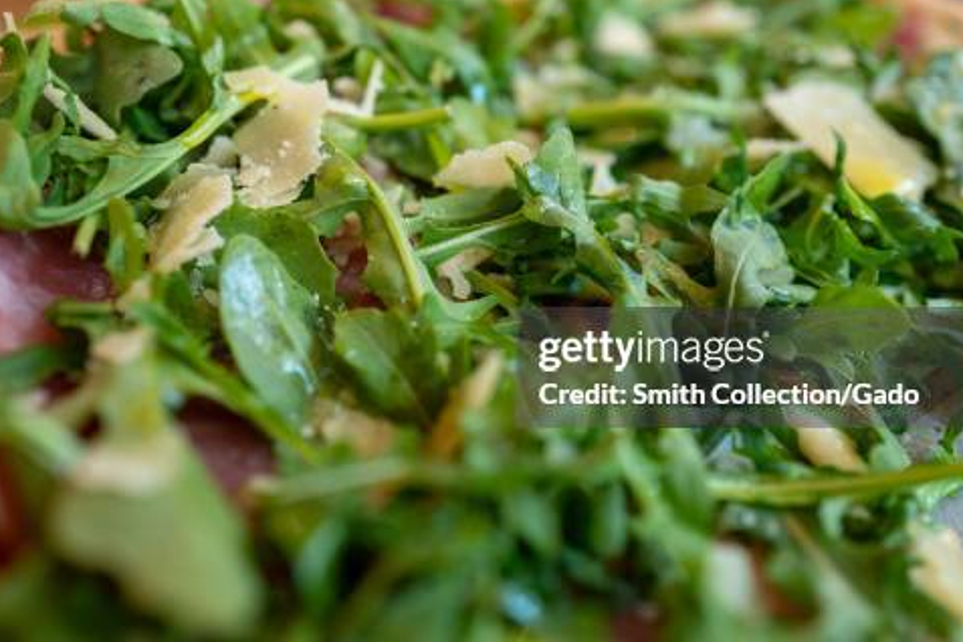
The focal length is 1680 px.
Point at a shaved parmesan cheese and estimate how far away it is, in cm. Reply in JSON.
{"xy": [859, 134], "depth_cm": 41.5}
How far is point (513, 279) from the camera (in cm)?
36.8
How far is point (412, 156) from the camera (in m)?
0.401
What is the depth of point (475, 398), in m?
0.321
